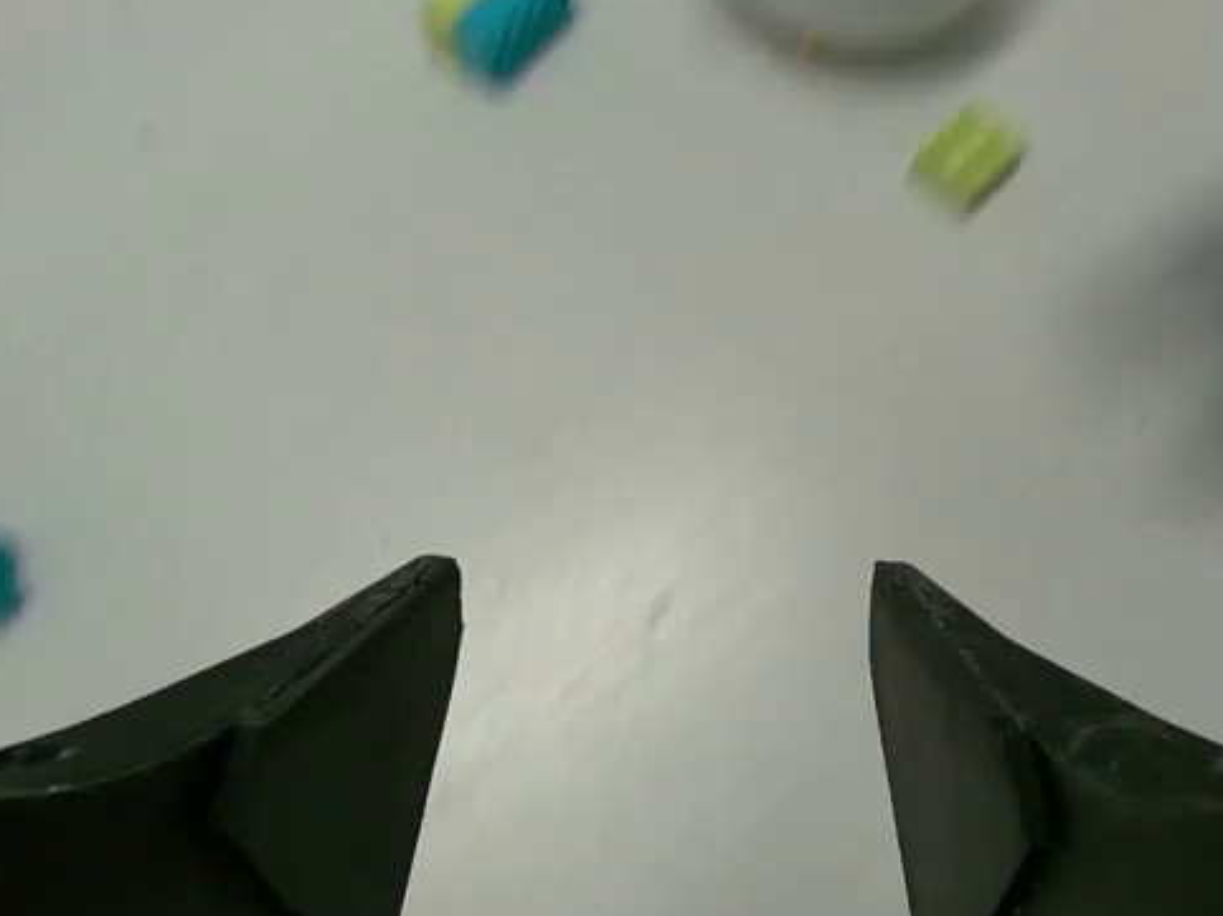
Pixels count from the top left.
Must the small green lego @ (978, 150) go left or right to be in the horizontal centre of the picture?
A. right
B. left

B

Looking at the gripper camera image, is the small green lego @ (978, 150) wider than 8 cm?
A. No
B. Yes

A

